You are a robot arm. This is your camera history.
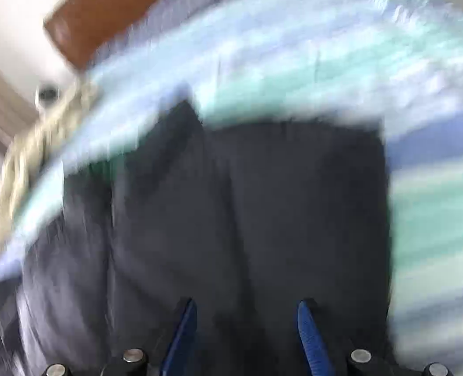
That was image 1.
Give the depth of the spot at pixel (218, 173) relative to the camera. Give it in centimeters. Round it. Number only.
23
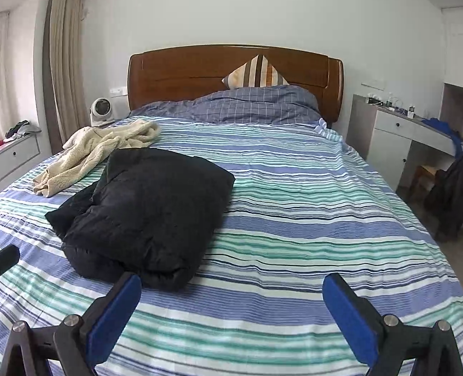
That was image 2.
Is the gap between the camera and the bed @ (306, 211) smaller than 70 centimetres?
Yep
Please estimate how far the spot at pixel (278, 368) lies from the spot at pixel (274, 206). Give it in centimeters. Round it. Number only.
38
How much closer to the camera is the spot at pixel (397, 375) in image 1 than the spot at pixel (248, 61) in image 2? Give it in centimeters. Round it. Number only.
147
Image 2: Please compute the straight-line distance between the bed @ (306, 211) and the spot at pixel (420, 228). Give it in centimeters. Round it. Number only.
42
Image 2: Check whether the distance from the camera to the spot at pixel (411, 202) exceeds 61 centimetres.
Yep
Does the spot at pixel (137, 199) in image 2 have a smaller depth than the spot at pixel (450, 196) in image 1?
Nope
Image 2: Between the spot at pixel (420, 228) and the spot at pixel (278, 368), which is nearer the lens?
spot at pixel (278, 368)
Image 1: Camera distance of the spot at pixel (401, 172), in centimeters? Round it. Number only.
17
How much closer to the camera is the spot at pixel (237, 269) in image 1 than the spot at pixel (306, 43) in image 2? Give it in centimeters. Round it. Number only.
131
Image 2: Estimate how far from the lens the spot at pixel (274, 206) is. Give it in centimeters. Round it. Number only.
52
